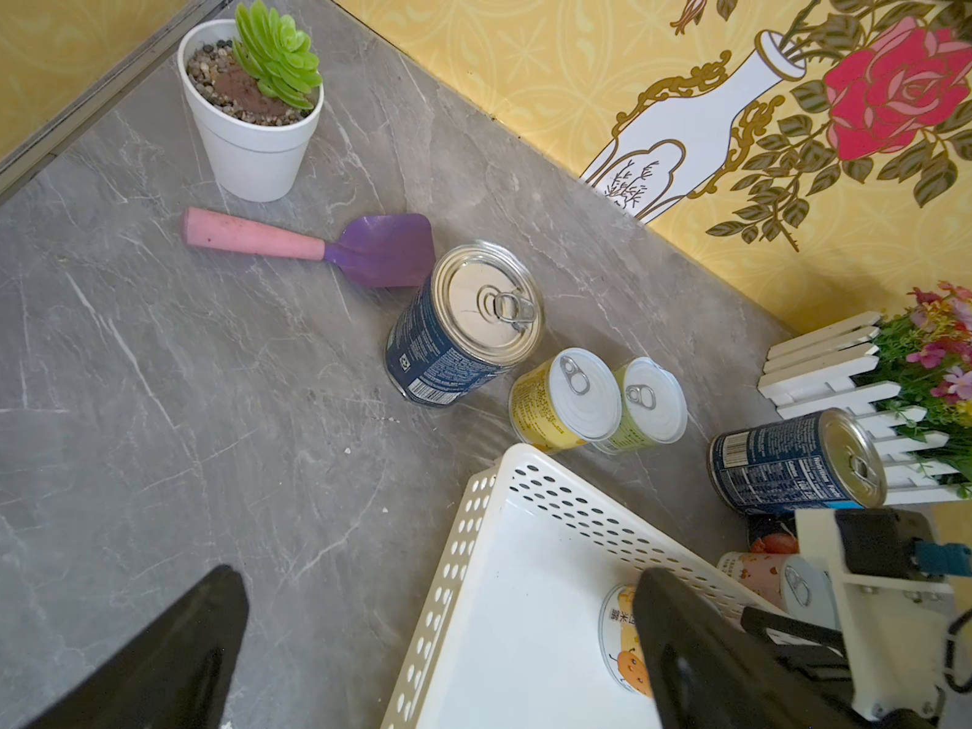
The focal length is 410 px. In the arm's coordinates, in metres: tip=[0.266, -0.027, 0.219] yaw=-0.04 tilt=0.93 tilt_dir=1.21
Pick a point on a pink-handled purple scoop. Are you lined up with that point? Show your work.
Pink-handled purple scoop: at (313, 246)
Going straight down, the gripper lands at: (310, 558)
Offset right in the image ~ -0.023 m
Offset up in the image ~ 0.219 m
Image right, in the arm's axes = (cos(yaw), sin(yaw)) = (cos(-0.04), sin(-0.04)) = (0.999, -0.040)
Image up, in the arm's axes = (-sin(yaw), cos(yaw)) = (0.040, 0.999)
Move = offset right * image right + offset up * image up = -0.023 * (0.999, -0.040) + 0.219 * (0.040, 0.999) = (-0.014, 0.220) m
Target = tip + move = (0.266, -0.027) + (-0.014, 0.220) = (0.252, 0.193) m
Length of the move = sqrt((-0.014)**2 + 0.220**2) = 0.220 m
Lined up (within 0.02 m)? 0.220 >= 0.02, so no
